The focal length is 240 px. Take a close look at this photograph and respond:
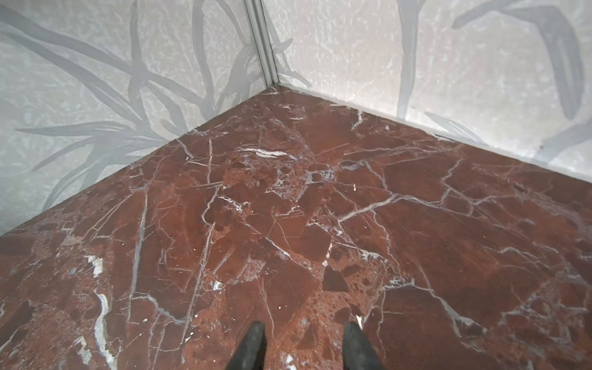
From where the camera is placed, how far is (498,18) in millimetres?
286

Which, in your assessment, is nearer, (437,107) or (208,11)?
(437,107)

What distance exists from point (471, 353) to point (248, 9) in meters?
0.698

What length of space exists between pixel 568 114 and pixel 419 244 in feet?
0.754

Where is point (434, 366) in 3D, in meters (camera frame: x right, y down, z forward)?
(0.106, 0.130, 0.179)

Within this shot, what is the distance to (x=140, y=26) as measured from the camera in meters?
0.495

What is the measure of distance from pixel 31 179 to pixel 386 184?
2.127ft

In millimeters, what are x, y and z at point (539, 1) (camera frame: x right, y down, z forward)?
(254, -178, 255)

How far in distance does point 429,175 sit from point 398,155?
2.13 inches

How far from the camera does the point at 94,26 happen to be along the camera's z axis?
0.457 m

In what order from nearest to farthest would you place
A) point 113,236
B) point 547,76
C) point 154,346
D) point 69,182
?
point 154,346 → point 547,76 → point 113,236 → point 69,182

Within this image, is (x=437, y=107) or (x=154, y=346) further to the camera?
(x=437, y=107)

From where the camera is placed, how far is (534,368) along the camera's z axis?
167 millimetres

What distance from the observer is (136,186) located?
1.449 ft

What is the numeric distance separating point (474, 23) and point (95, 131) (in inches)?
26.50

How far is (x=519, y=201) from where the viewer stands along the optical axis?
0.261m

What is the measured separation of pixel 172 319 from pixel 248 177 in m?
0.206

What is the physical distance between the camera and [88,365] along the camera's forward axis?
23.6 cm

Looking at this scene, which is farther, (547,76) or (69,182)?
(69,182)

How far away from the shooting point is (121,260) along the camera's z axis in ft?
1.061

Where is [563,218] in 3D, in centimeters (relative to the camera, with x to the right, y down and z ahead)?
(26.8, 3.2, 23.8)

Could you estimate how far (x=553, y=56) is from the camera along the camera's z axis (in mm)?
266

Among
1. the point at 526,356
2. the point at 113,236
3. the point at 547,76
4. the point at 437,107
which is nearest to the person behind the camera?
the point at 526,356
